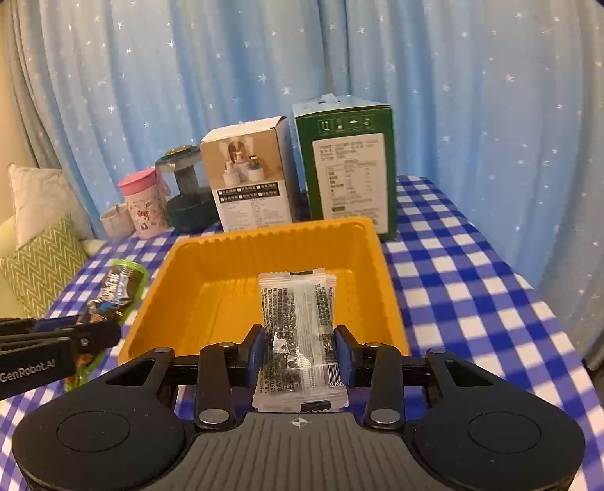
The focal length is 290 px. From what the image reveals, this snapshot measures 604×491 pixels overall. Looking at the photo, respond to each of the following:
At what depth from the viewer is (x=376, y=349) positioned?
9.1cm

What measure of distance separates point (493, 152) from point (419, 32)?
34.0 cm

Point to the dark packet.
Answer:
[114,291]

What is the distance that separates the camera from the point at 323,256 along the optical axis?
381 mm

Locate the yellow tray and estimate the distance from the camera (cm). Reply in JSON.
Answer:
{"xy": [269, 234], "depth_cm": 37.3}

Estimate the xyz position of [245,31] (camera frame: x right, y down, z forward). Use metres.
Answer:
(-0.147, -0.573, 0.612)

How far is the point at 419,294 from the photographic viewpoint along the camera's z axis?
0.335m

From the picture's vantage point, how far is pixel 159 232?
0.597 m

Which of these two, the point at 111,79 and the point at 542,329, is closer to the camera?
the point at 542,329

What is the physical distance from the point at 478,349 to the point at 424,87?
58.3 centimetres

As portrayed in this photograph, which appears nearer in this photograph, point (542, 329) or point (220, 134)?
point (542, 329)

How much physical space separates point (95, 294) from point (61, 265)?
2.506 feet

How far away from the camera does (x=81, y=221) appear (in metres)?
1.073

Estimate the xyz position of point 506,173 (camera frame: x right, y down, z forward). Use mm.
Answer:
(523, -192, 599)

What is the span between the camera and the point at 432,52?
0.508 meters

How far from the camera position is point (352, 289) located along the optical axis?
14.09 inches

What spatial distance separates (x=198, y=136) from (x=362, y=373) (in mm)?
842

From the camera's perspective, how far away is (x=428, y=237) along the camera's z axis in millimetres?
432

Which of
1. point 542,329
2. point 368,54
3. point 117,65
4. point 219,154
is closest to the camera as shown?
point 542,329
